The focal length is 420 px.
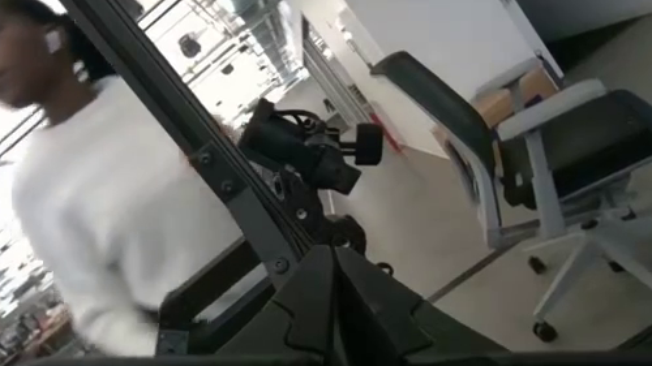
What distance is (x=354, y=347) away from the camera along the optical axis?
8.6 cm

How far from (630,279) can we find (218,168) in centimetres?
153.8

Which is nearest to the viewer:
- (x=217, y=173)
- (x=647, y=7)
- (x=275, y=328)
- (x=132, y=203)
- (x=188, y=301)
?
(x=275, y=328)

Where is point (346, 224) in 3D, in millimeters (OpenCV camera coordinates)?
(23, 50, 514)

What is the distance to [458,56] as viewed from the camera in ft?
9.80

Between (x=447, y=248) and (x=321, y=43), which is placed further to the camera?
(x=321, y=43)

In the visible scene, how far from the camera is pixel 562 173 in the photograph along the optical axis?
103.4 cm

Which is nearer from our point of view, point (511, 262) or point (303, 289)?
point (303, 289)

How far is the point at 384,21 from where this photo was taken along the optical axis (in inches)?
117.44

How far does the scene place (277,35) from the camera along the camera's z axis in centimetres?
412.9

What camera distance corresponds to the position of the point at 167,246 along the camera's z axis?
0.65 meters

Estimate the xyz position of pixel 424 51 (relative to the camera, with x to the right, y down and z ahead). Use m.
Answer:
(0.676, -0.909, 3.006)

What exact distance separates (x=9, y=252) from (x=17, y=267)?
141 millimetres

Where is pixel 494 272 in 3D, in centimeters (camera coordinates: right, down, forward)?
(69.3, 37.1, 178.5)

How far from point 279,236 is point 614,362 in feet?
0.70

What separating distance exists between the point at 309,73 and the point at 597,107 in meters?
3.41

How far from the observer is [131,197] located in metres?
0.64

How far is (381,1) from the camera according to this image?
9.660 ft

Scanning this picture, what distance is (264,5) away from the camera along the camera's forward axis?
4.01 metres

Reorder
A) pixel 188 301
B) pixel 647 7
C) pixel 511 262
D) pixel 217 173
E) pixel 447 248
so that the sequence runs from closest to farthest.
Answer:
pixel 217 173 < pixel 188 301 < pixel 511 262 < pixel 447 248 < pixel 647 7

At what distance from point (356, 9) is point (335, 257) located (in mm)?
3128

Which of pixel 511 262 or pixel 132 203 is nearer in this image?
pixel 132 203

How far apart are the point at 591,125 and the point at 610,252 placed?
0.53 metres
